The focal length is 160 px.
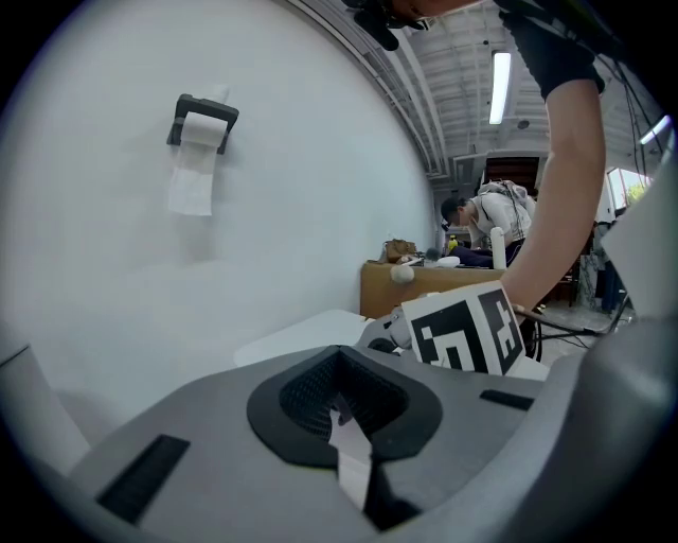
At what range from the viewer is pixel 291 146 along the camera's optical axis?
523 mm

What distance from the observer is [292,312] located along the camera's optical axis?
586 millimetres

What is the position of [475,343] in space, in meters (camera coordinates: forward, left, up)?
(0.072, -0.080, -0.043)

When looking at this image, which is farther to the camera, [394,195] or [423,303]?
[394,195]

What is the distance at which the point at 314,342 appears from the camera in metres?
0.367

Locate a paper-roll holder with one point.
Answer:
(204, 104)

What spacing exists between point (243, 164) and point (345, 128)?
2.333 feet

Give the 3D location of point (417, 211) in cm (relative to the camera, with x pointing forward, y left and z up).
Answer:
(203.9, -109.9, 80.7)

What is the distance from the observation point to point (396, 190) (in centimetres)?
138.5

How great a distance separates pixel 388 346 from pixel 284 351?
24.4 cm

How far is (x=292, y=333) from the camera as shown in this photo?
1.307ft

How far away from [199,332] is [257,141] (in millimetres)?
618

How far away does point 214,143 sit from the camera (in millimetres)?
268

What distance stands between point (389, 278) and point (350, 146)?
0.793m

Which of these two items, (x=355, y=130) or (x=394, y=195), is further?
(x=394, y=195)

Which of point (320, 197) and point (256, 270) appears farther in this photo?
point (320, 197)

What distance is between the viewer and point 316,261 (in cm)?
66.5

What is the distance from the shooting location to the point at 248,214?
436 millimetres
